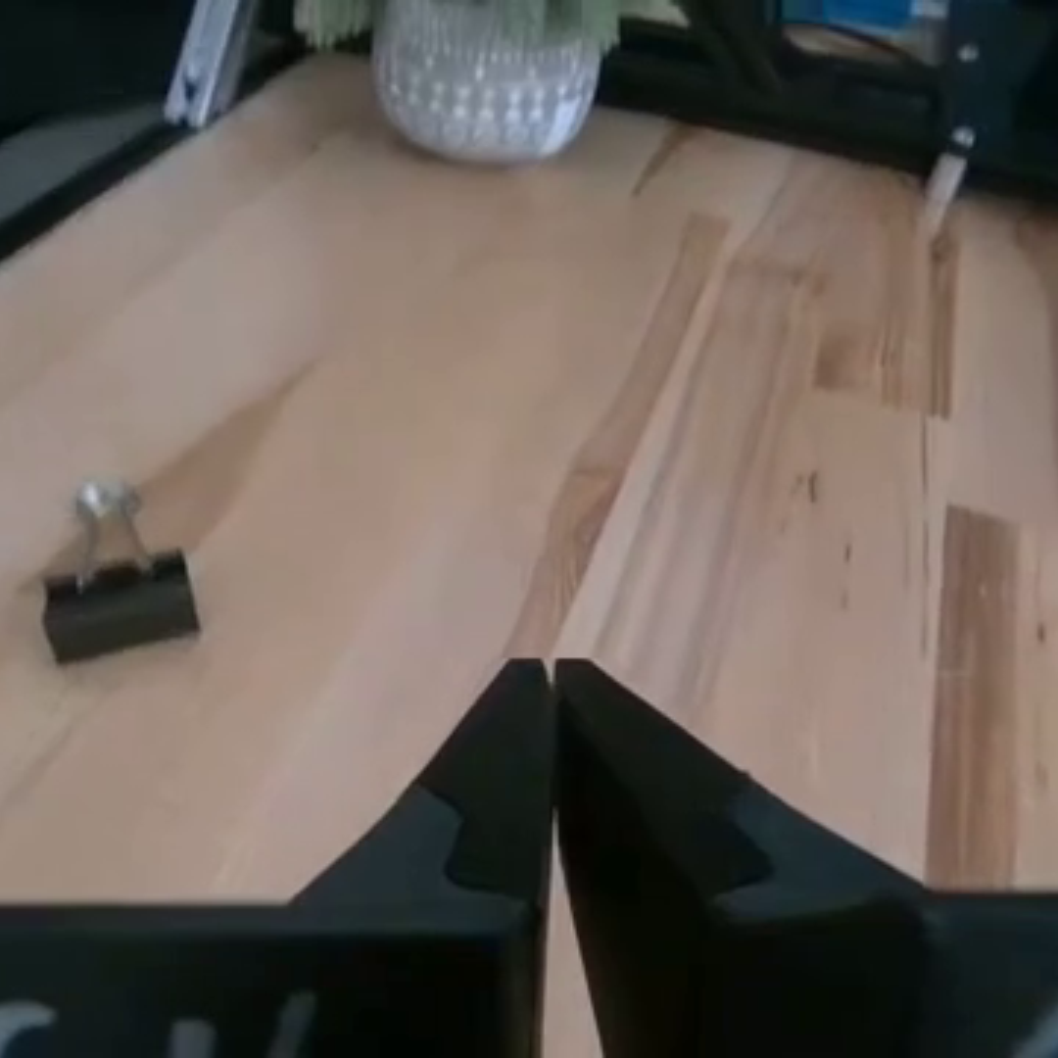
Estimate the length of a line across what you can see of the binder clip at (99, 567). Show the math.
True size: about 2.9 cm
Endpoints: (48, 580), (176, 550)
Size in the image = sqrt((176 - 48)^2 + (580 - 550)^2) = 131 px
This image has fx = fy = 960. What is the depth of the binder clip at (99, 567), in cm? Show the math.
Depth = focal length * true size / size in the image = 960 * 2.9 / 131 = 21.3 cm
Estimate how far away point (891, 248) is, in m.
0.367
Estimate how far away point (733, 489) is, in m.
0.267
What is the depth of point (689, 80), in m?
0.425
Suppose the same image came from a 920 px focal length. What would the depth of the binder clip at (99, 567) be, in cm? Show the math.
Depth = focal length * true size / size in the image = 920 * 2.9 / 131 = 20.4 cm
